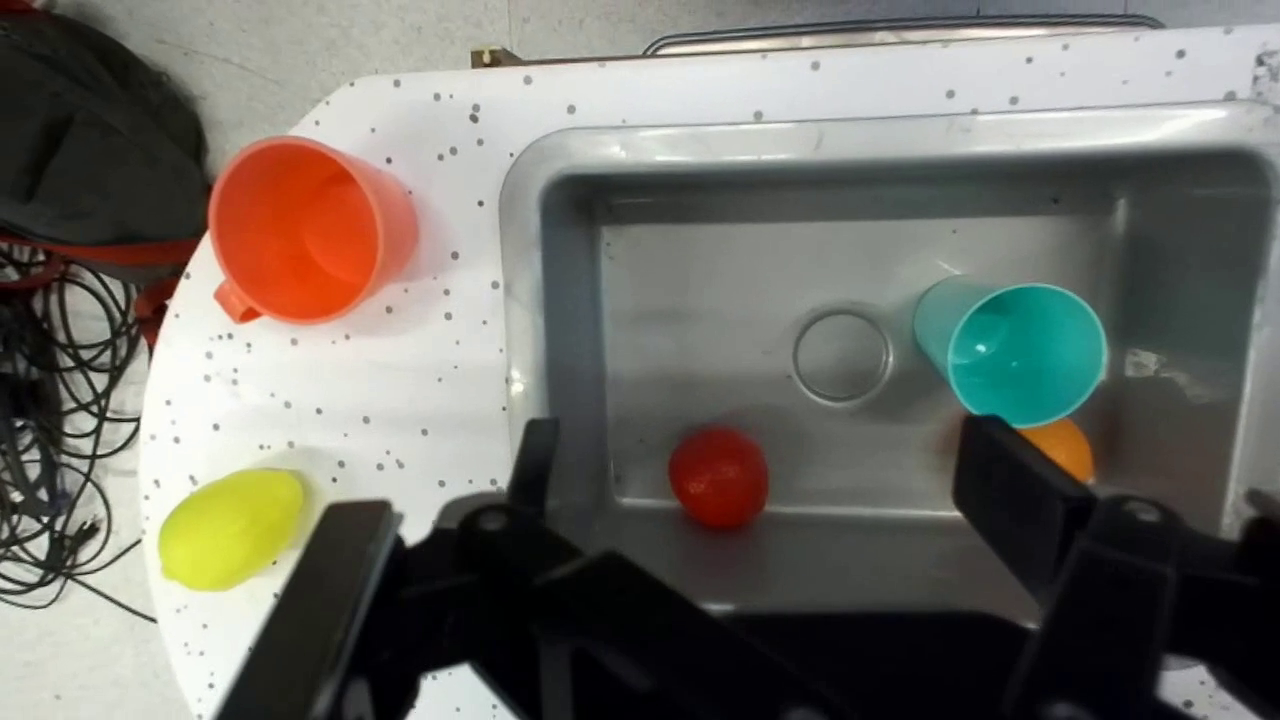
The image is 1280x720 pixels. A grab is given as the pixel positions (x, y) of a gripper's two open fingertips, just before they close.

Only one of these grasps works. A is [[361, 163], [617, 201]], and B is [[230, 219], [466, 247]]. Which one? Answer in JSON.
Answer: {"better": "B", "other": "finger_hits_object"}

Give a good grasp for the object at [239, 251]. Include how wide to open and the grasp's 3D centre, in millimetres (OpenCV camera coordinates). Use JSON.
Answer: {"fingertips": [[329, 109], [361, 342]], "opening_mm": 79, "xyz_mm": [-100, -45, 252]}

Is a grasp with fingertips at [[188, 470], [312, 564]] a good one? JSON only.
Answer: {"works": true}

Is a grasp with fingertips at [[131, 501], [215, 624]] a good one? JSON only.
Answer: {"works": false, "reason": "misses"}

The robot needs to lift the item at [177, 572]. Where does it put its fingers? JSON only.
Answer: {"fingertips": [[211, 450], [297, 578]]}

